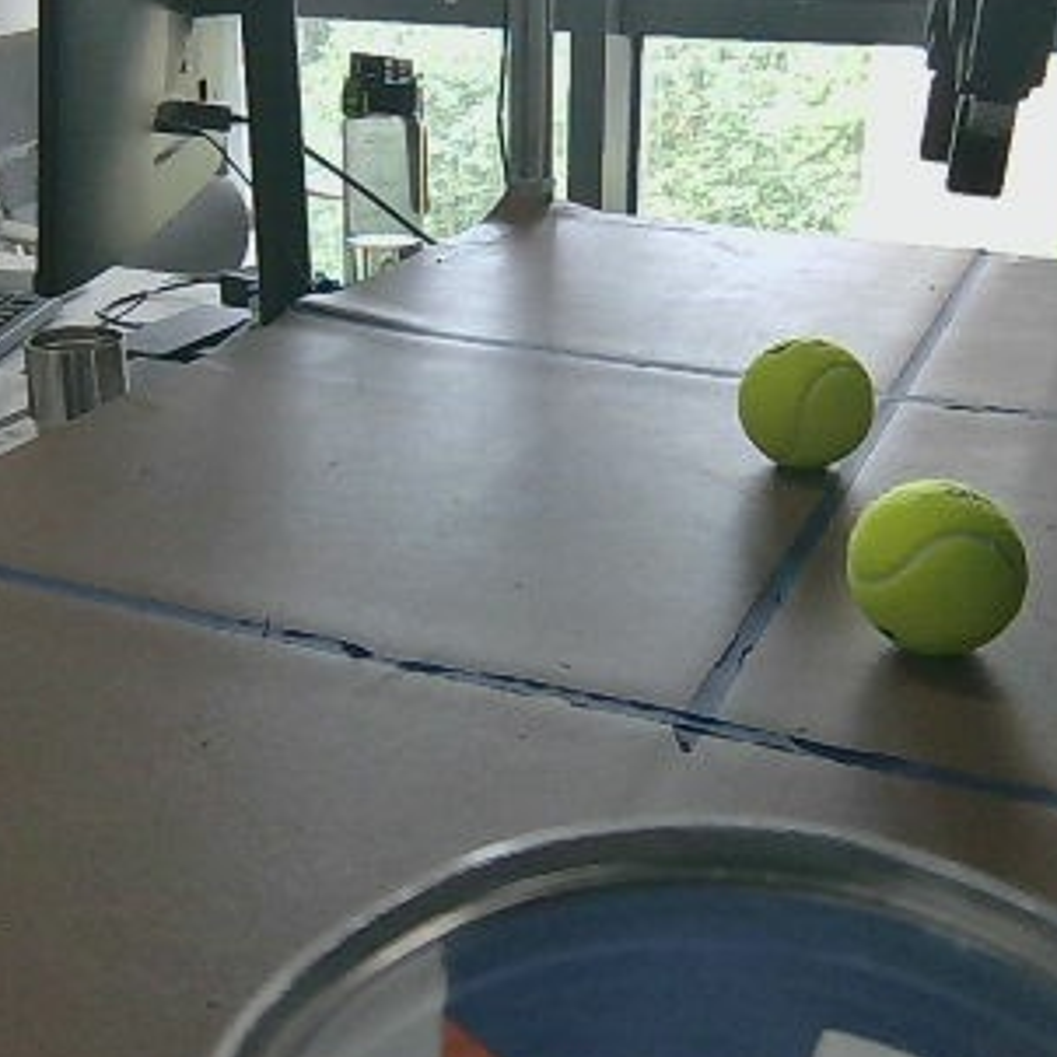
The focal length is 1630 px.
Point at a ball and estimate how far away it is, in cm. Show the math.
Position in the image: (936, 554)
Opposite edges: (873, 502), (999, 628)
Apparent span = sqrt((999 - 873)^2 + (628 - 502)^2) = 178 px
True span ≈ 6.6 cm
Depth = focal length * true span / apparent span = 1630 * 6.6 / 178 = 60.4 cm
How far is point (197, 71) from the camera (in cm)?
124.3
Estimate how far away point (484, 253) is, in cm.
126.5
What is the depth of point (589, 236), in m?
1.326
